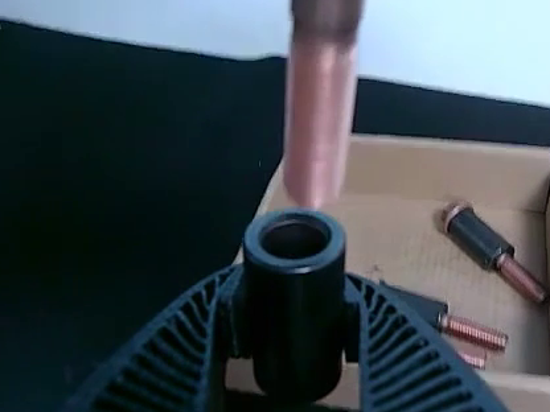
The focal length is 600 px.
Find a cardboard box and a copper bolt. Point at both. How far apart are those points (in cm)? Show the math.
Cardboard box: at (402, 180), depth ≈ 36.0 cm
Copper bolt: at (458, 328), depth ≈ 28.2 cm
Gap in the image plane ≈ 7.1 cm
Depth gap = 36.0 - 28.2 = 7.8 cm
Total distance = sqrt(gap in the image plane^2 + depth gap^2) = sqrt(7.1^2 + 7.8^2) = 10.5 cm
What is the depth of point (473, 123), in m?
0.42
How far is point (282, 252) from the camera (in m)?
0.13
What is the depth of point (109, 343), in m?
0.31
